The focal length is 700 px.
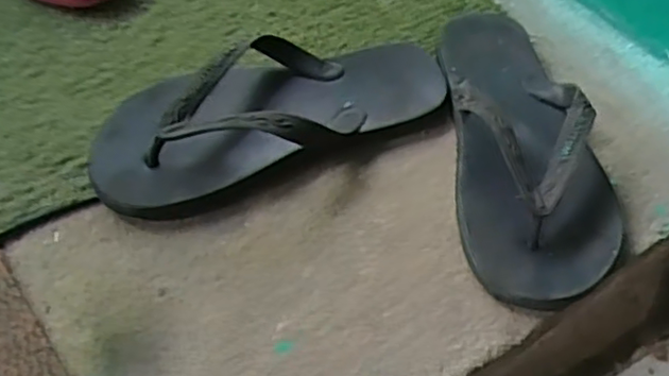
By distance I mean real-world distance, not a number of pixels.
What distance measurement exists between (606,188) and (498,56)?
0.156 meters

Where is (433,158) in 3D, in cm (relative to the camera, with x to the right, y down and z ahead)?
(7.7, -2.3, 53.9)

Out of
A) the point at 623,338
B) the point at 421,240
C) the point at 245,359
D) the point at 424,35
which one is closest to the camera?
the point at 245,359

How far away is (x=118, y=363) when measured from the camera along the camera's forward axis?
427 mm

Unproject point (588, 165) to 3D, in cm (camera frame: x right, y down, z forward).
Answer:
(18.8, -1.7, 51.3)

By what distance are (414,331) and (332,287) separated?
62 mm

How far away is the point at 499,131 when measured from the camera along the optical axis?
46.6 cm

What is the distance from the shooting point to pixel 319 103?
55.5cm

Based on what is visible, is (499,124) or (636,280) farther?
(636,280)

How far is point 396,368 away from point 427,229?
0.108 meters

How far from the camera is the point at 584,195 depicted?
19.51 inches

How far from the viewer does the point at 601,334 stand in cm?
53.7

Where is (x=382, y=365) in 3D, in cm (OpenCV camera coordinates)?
(3.0, 11.0, 43.0)

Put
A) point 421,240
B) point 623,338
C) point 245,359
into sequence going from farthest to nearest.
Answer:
1. point 623,338
2. point 421,240
3. point 245,359

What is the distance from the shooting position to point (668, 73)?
0.602 m

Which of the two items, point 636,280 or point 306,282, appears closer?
point 306,282

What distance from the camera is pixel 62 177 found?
51.6 centimetres

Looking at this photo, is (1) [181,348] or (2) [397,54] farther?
(2) [397,54]

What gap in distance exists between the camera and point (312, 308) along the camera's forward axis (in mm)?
456

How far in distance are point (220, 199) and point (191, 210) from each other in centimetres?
2.2

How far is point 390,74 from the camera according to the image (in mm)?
565

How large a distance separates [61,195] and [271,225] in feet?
0.512

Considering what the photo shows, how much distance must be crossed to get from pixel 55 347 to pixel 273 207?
172 mm
